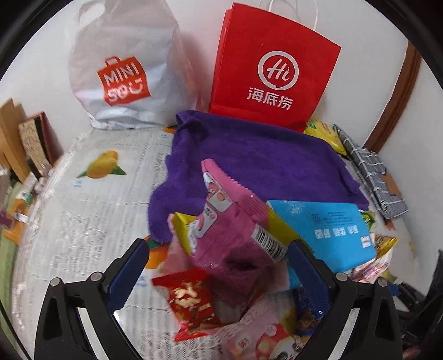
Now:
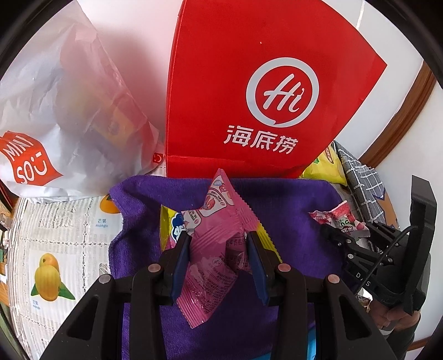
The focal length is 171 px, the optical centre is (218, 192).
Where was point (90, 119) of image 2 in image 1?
[179, 69]
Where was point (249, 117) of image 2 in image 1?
[260, 83]
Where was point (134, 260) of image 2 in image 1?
[190, 139]
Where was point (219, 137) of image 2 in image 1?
[244, 95]
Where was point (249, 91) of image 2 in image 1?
[259, 67]
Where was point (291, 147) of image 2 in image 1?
[289, 105]
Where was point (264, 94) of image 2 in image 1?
[267, 70]
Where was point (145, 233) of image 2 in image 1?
[197, 136]
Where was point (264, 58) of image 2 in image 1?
[266, 50]
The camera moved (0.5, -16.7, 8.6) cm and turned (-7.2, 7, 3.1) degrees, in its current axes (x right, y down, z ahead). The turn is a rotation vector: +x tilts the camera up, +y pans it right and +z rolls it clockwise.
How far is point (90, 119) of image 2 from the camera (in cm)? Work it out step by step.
Same point in image 1: (179, 69)
Lens distortion: too large to triangulate
Depth by eye ≈ 10.5 cm
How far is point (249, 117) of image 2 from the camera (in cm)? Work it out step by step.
Same point in image 1: (260, 83)
Lens distortion: too large to triangulate
Depth by eye ≈ 16.5 cm
